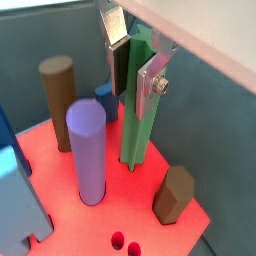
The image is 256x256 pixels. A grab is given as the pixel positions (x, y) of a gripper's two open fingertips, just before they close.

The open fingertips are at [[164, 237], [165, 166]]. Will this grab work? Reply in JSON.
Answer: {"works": true}

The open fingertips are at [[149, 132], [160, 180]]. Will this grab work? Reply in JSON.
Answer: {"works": false, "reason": "finger_hits_object"}

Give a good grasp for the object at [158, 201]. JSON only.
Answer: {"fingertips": [[152, 180], [191, 220]]}

